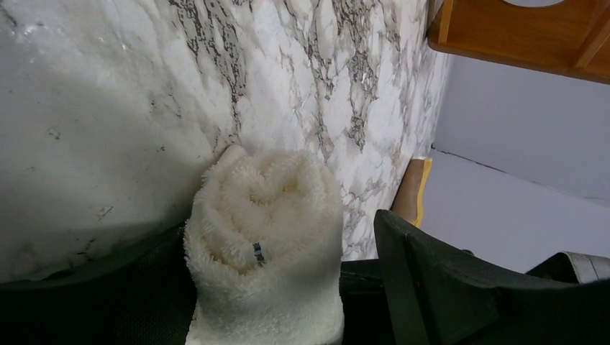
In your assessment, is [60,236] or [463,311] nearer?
[463,311]

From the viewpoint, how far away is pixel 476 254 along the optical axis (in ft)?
2.598

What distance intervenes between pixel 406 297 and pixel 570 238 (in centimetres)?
89.9

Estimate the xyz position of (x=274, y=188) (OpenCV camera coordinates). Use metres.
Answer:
(-0.013, 0.005, 0.121)

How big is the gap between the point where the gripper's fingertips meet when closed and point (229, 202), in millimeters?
42

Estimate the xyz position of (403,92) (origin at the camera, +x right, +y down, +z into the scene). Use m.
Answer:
(0.116, -0.103, 0.380)

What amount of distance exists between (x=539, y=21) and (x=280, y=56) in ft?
1.112

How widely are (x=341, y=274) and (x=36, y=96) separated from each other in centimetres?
15.6

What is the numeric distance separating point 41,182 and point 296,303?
0.282 feet

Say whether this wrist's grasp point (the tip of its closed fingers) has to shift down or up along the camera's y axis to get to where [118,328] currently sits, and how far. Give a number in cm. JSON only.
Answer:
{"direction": "down", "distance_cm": 1.8}

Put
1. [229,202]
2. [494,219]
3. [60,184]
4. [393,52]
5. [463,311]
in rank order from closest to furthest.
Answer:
1. [463,311]
2. [60,184]
3. [229,202]
4. [393,52]
5. [494,219]

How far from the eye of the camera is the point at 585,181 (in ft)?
2.398

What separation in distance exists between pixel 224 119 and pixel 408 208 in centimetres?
56.1

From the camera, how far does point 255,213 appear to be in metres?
0.113

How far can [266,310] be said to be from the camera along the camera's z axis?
0.105 m

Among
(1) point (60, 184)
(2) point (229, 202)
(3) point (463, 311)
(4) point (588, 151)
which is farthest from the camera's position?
(4) point (588, 151)

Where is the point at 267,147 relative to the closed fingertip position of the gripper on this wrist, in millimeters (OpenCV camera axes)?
(-15, -34, 23)

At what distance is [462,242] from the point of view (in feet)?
2.661

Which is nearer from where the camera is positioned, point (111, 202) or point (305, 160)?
point (111, 202)

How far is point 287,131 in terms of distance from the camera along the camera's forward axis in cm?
18.4

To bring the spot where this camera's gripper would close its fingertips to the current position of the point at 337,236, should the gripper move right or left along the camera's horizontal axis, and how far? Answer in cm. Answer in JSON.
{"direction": "right", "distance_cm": 1.8}

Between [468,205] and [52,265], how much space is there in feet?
2.995

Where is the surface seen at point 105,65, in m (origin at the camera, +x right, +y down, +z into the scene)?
(-0.057, -0.031, 0.087)

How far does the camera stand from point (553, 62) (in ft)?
1.032

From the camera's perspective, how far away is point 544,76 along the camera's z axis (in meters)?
0.552

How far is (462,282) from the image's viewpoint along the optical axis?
0.068 meters
